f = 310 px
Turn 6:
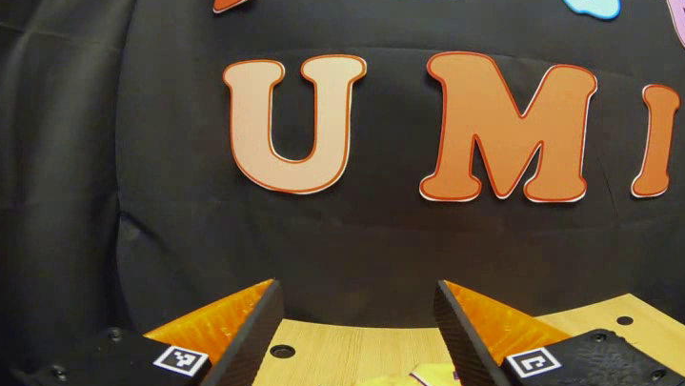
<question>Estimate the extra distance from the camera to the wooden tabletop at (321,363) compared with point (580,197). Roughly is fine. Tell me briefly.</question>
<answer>Looks like 4 inches.</answer>
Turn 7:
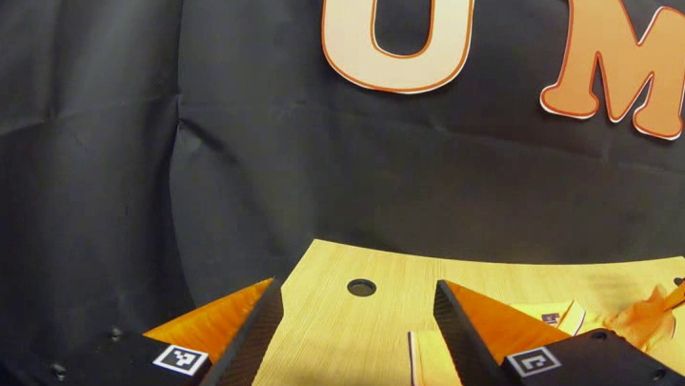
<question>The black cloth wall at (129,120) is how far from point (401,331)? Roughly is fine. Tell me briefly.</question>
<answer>25 inches or so.</answer>
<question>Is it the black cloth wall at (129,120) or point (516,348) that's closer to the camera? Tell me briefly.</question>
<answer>It looks like point (516,348) is nearer.</answer>
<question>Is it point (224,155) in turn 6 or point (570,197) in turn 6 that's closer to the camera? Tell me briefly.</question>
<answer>Should be point (570,197) in turn 6.</answer>
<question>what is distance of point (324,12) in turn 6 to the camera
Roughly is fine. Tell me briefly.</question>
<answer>It's 21 inches away.</answer>
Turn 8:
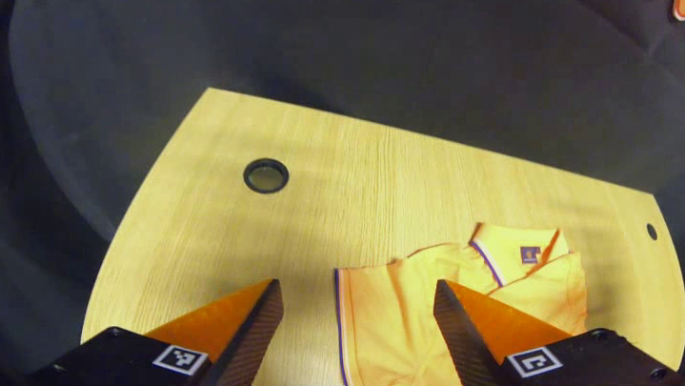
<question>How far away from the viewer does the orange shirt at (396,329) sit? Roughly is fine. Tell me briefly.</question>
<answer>Maybe 11 inches.</answer>
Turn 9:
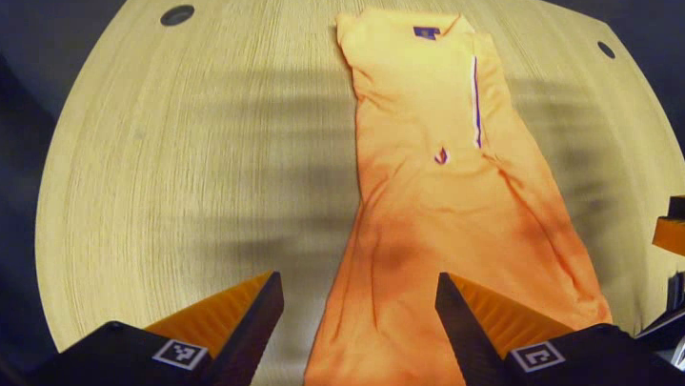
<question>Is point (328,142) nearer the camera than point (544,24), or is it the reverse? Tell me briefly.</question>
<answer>I'd say point (328,142).</answer>
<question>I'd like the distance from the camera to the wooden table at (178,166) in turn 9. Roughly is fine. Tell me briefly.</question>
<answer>Looks like 11 inches.</answer>
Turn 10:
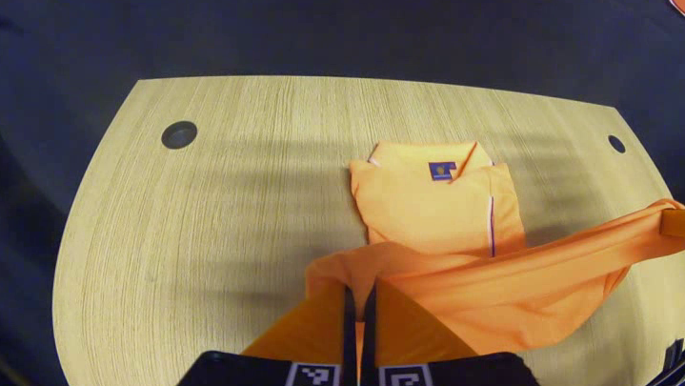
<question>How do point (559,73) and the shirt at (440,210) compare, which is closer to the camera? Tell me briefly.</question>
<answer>That would be the shirt at (440,210).</answer>
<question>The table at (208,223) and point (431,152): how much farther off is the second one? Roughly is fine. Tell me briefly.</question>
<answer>by 3 inches</answer>
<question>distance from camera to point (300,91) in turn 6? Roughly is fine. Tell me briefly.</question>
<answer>23 inches, roughly.</answer>
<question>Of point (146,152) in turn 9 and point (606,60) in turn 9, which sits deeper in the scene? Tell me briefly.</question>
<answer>The more distant is point (606,60) in turn 9.</answer>
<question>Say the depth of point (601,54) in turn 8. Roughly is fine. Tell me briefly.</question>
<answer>About 10 inches.</answer>
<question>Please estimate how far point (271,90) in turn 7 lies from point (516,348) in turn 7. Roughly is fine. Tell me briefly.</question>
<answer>Roughly 24 inches.</answer>
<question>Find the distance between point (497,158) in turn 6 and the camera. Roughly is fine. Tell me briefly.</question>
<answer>20 inches.</answer>
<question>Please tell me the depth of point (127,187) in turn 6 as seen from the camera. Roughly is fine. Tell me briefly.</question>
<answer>24 inches or so.</answer>
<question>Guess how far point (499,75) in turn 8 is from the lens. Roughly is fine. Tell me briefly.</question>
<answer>I'd estimate 13 inches.</answer>
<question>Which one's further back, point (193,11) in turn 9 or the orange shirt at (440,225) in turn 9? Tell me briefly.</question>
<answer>It's point (193,11) in turn 9.</answer>
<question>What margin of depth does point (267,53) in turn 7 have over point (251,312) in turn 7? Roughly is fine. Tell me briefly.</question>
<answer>17 inches, approximately.</answer>
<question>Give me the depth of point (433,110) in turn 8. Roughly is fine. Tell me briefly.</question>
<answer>I'd say 17 inches.</answer>
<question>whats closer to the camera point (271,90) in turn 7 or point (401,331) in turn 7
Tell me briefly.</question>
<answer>Point (401,331) in turn 7 is closer.</answer>
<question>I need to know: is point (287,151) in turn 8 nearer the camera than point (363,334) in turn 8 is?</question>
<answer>no</answer>
